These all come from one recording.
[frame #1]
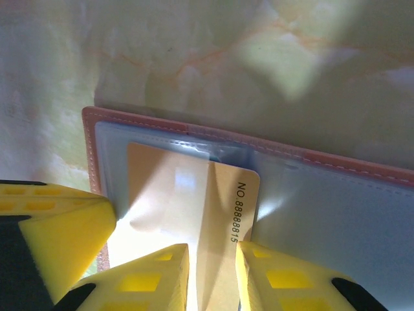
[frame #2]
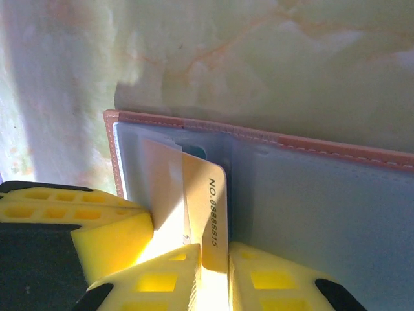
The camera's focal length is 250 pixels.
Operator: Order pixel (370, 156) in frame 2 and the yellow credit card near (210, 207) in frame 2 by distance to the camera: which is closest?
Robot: pixel (370, 156) in frame 2
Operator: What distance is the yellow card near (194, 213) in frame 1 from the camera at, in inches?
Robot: 4.1
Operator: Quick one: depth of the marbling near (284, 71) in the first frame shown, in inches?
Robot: 3.0
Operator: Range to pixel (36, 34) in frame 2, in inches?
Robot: 6.9
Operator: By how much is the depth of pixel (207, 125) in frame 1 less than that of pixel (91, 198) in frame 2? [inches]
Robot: 1.2
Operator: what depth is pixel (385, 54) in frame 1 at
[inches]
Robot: 2.5
